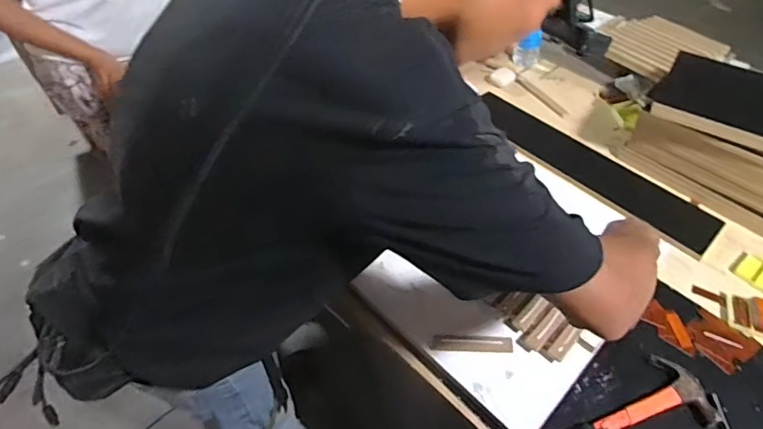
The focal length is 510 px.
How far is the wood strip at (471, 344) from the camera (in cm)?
72.3
